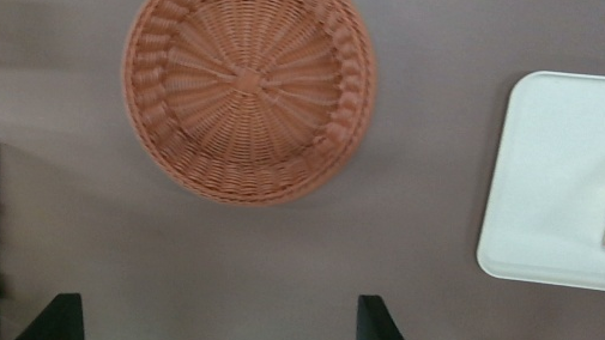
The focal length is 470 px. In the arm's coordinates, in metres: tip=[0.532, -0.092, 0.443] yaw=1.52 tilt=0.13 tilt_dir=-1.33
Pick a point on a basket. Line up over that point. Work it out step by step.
Basket: at (248, 68)
Spot straight below the gripper: (290, 124)
Offset right in the picture ≈ -0.052 m
Offset up in the picture ≈ 0.068 m
Picture right, in the arm's axes = (cos(yaw), sin(yaw)) = (cos(1.52), sin(1.52)) = (0.051, 0.999)
Picture up, in the arm's axes = (-sin(yaw), cos(yaw)) = (-0.999, 0.051)
Move = offset right · picture right + offset up · picture up = -0.052 · (0.051, 0.999) + 0.068 · (-0.999, 0.051) = (-0.071, -0.048) m
New position = tip + move = (0.532, -0.092) + (-0.071, -0.048) = (0.461, -0.140) m
Length of the move = √((-0.071)² + (-0.048)²) = 0.086 m
Already lined up (within 0.02 m)? 0.086 ≥ 0.02, so no
